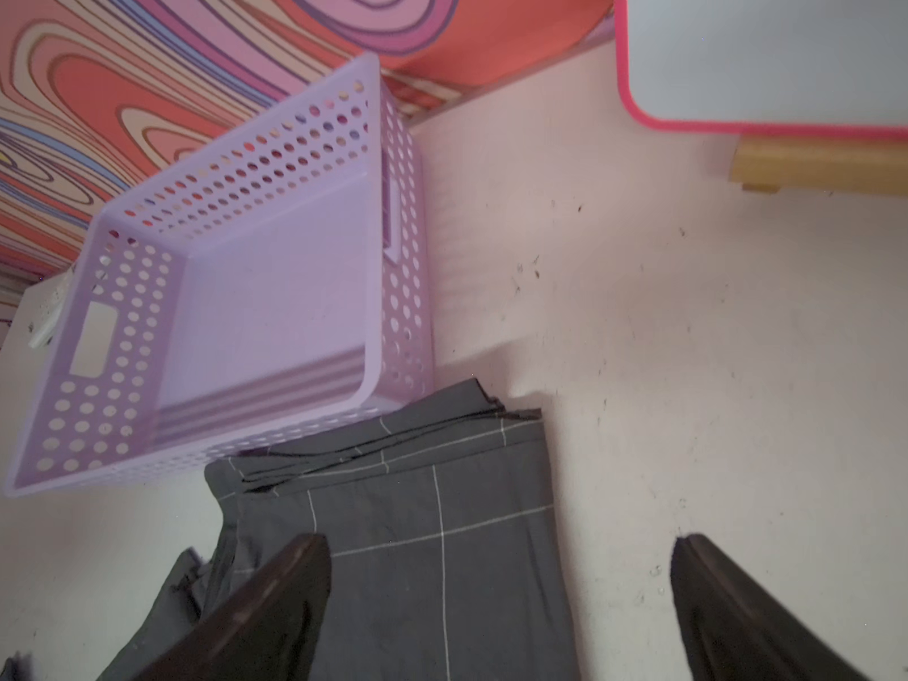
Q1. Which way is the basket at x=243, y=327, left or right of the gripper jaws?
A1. From what I can see, left.

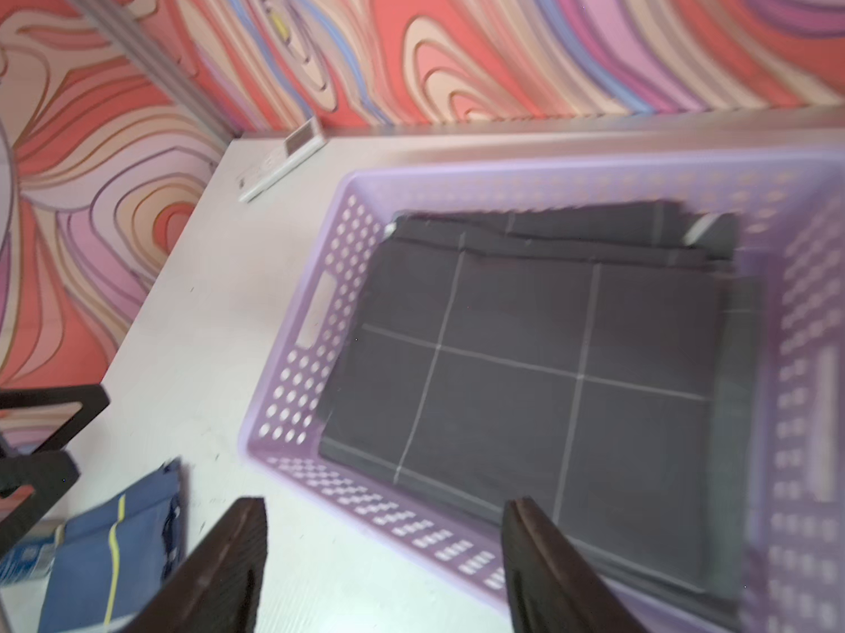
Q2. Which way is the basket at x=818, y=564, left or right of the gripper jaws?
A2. From what I can see, right.

